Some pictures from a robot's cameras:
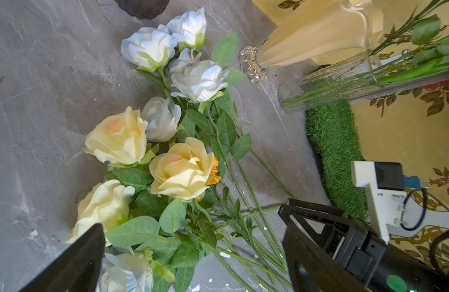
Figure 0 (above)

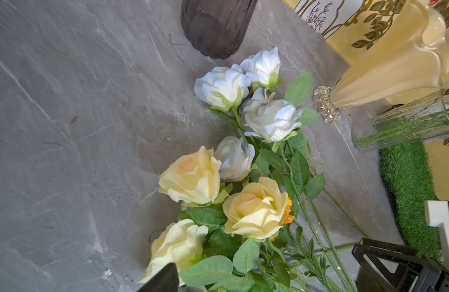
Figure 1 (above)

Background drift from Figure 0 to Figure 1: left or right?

Right

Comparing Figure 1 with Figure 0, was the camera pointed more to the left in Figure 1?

Yes

